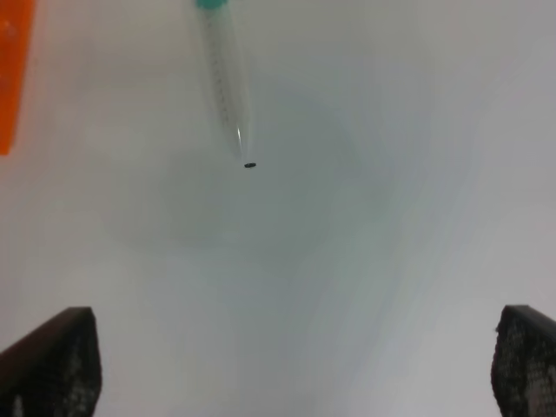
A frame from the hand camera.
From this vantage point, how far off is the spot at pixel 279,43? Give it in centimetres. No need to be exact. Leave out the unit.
37

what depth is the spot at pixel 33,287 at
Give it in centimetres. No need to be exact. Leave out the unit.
36

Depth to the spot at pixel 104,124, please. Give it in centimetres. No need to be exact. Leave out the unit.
37

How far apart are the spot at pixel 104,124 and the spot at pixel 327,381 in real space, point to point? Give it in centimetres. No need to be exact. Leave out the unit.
23

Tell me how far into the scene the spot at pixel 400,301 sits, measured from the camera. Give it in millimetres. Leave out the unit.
361

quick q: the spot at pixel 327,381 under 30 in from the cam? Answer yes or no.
yes

